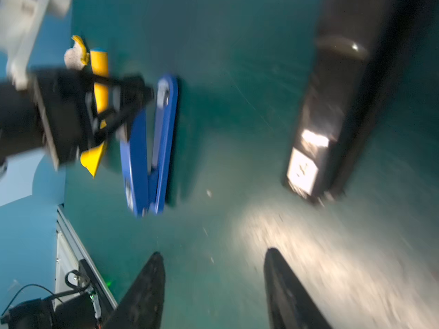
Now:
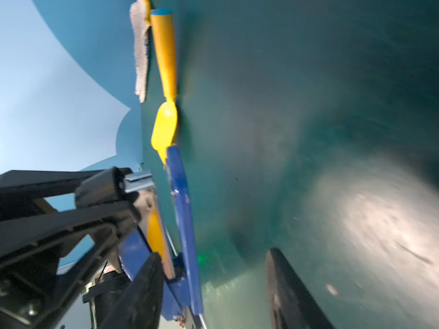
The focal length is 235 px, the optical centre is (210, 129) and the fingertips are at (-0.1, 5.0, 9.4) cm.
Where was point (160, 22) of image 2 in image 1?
[97, 55]
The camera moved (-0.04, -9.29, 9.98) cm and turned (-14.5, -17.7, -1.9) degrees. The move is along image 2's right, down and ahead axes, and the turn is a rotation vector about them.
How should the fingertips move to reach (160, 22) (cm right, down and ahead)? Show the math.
In image 1: (97, 55)
Lens distortion: small
With the camera's turn undone = (97, 55) rotated by (14.5, 17.7, 1.9) degrees = (173, -9)
Parallax in y = -9 - 22 = -31 px
Pixels from centre = -9 - 129 = -138 px
Depth = (focal length * move down - pixels from centre * move ahead) / parallax = (235 * (-9.29) - (-138) * 9.98) / (-31) = (-2183.15 - (-1377.24)) / (-31) = -805.91 / (-31) = 26.0 cm
Right of the camera ≈ -5.5 cm
Down from the camera ≈ -11.1 cm
Offset = (right, down, depth) - fingertips = (-5.5, -11.1, 26.0) - (-0.1, 5.0, 9.4) = (-5.4, -16.1, 16.6) cm
Between the fingers? no
